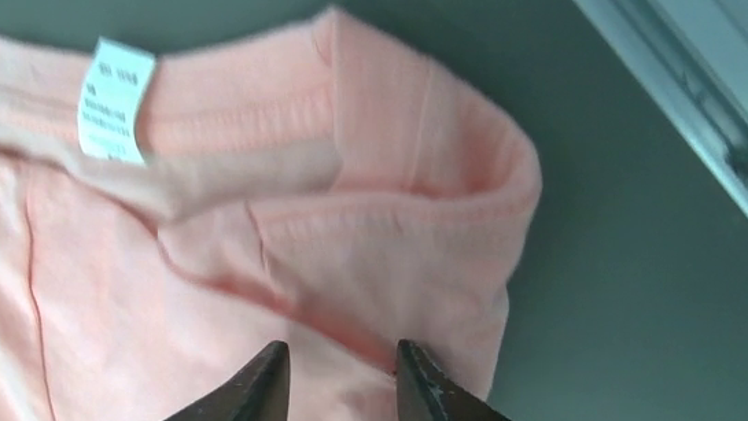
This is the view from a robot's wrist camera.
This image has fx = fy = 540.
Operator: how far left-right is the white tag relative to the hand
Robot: left by 67 mm
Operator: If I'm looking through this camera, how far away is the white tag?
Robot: approx. 158 mm
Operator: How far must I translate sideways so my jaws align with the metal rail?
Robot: right by 76 mm
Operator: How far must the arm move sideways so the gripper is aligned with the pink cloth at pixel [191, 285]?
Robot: left by 47 mm
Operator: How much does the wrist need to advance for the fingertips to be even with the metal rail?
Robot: approx. 29 mm
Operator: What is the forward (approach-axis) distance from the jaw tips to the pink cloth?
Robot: approx. 24 mm
